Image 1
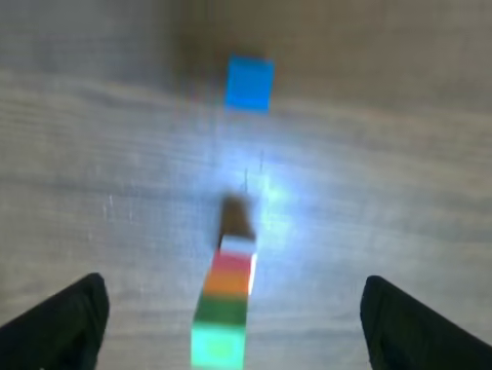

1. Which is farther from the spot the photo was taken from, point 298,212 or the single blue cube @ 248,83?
Point 298,212
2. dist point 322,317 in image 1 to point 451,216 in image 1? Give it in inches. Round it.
5 in
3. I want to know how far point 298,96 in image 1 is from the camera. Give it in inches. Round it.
9 in
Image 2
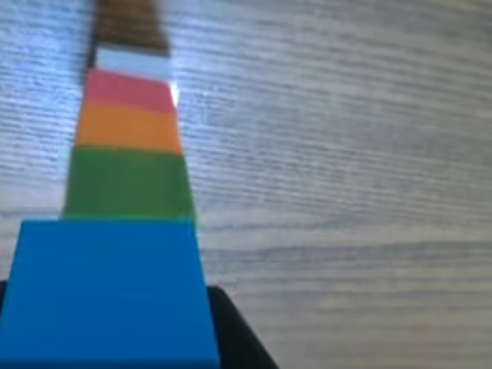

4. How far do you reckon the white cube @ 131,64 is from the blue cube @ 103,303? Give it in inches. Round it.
5 in
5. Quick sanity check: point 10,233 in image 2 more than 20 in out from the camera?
No
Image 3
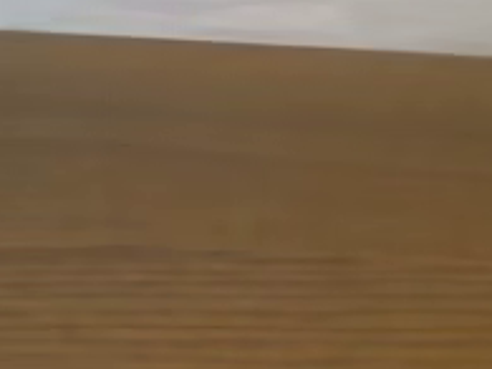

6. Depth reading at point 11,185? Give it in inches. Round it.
18 in
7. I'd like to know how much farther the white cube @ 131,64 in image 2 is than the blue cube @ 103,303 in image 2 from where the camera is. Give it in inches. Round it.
5 in
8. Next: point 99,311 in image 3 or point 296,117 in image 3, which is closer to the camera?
Point 99,311 in image 3
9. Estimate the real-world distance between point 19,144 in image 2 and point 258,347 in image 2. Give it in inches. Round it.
6 in
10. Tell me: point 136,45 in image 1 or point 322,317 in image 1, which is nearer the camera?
Point 136,45 in image 1
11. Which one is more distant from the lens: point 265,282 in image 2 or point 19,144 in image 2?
Point 265,282 in image 2
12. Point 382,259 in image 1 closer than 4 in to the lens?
No
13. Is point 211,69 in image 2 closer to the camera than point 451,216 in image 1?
Yes
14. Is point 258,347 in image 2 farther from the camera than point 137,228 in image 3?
No
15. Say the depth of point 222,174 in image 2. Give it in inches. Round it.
9 in
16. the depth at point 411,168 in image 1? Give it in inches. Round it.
9 in
